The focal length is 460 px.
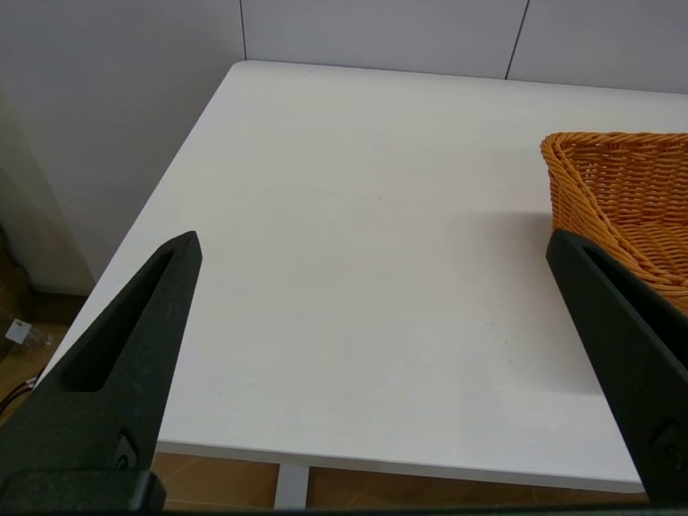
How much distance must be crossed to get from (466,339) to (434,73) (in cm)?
49.1

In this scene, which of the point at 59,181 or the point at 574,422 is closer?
the point at 574,422

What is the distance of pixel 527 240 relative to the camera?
436mm

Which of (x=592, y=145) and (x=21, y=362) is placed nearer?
(x=592, y=145)

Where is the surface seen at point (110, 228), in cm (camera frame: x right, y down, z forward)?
(-49.7, -6.3, 98.6)

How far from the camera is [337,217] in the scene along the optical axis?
0.441m

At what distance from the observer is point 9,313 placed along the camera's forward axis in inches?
42.38

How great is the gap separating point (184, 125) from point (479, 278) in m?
0.602

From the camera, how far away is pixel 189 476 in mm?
929

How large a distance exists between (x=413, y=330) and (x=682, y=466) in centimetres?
27.8

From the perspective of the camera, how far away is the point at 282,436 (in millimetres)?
286

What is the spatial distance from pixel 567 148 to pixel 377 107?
28.2 centimetres

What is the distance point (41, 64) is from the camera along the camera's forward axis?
2.398ft

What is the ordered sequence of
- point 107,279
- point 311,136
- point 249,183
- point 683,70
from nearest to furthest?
point 107,279, point 249,183, point 311,136, point 683,70

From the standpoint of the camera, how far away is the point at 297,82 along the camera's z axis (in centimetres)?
65.2

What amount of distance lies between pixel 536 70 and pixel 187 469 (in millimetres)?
969

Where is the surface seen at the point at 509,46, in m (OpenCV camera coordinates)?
(0.238, -0.305, 0.665)

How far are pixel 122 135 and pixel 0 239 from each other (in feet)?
1.506

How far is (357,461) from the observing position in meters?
0.282

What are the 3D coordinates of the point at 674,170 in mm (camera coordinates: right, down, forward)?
(302, -80, 417)

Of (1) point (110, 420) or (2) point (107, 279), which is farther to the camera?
(2) point (107, 279)

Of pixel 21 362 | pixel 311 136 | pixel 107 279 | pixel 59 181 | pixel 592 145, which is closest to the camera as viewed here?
pixel 107 279

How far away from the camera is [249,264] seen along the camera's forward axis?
15.39 inches
